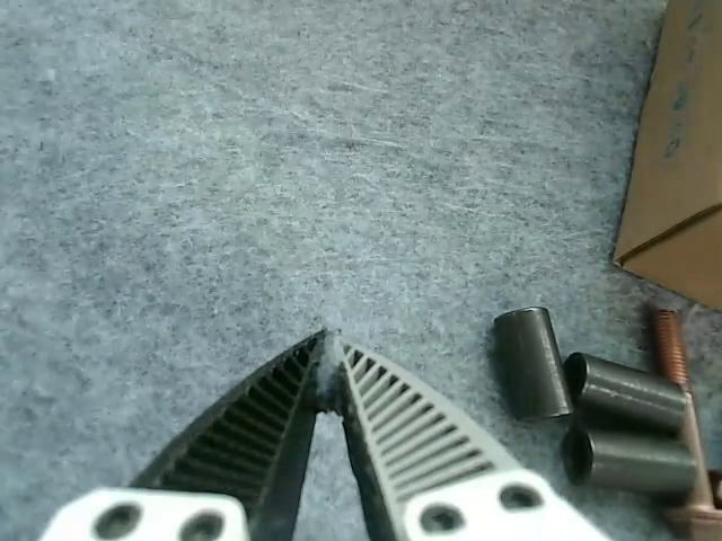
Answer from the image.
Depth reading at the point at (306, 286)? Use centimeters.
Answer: Roughly 16.8 centimetres.
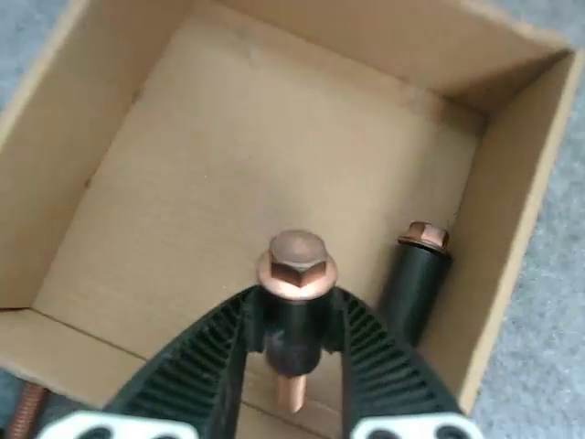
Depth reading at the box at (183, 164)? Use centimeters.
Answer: Roughly 17.2 centimetres.
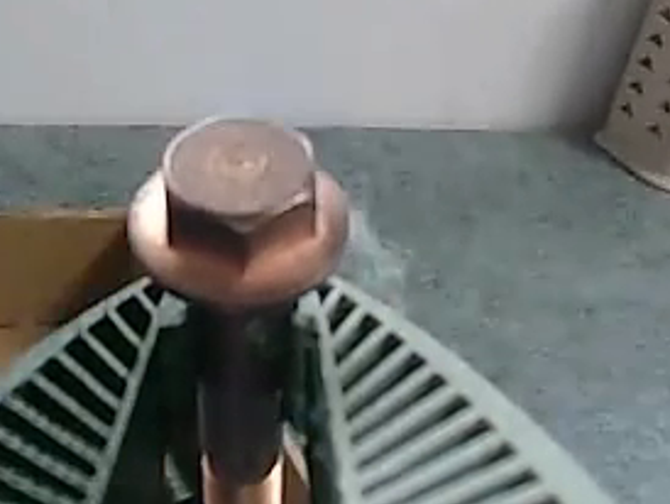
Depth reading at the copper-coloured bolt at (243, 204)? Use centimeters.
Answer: Roughly 9.8 centimetres.
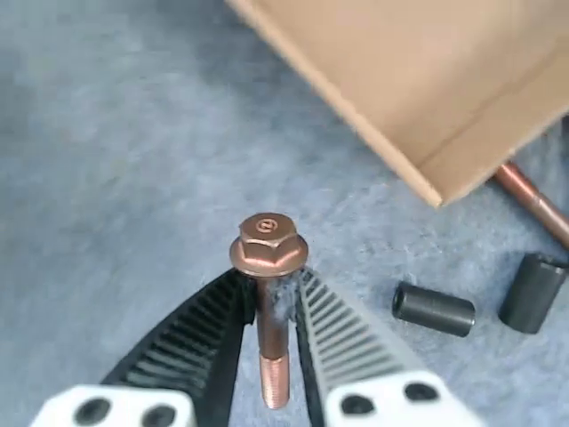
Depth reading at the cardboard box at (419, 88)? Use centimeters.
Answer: Roughly 16.9 centimetres.
